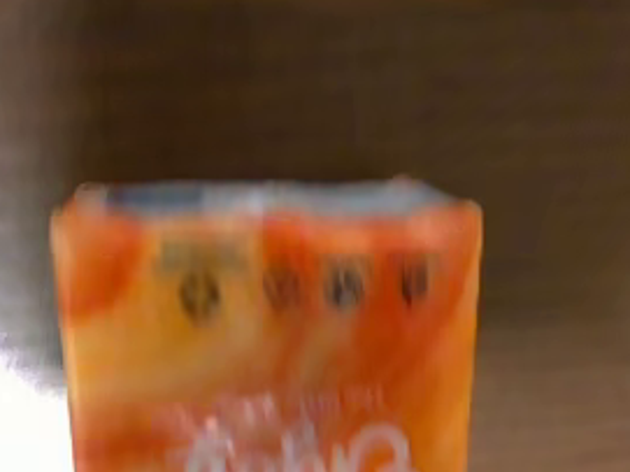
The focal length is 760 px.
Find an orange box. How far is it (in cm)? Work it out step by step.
Location: (270, 301)
Opposite edges: (75, 452), (465, 448)
Apparent span = √((465 − 75)² + (452 − 448)²) = 390 px
Physical span ≈ 4.8 cm
Distance from the camera = focal length × physical span / apparent span = 760 × 4.8 / 390 = 9.4 cm
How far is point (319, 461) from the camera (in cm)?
9.0
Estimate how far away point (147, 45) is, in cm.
10.6
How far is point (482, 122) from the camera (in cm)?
11.6
